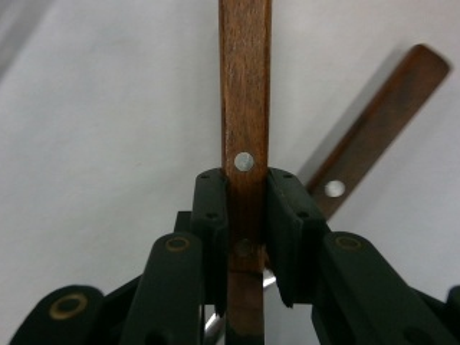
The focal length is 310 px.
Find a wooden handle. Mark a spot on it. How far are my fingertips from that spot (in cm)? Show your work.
Where the fingertips would meet: pixel (244, 193), depth ≈ 11.4 cm
Wooden handle: pixel (245, 305), depth ≈ 9.0 cm
Ahead = object depth − fingertip depth = 9.0 − 11.4 = -2.4 cm
Right of the fingertips ≈ -0.2 cm
Down from the fingertips ≈ 3.1 cm
Straight-line distance = √(ahead² + right² + down²) = √((-2.4)² + (-0.2)² + 3.1²) = 3.9 cm
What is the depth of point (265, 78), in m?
0.082
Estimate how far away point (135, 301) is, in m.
0.051
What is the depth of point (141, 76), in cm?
11.6
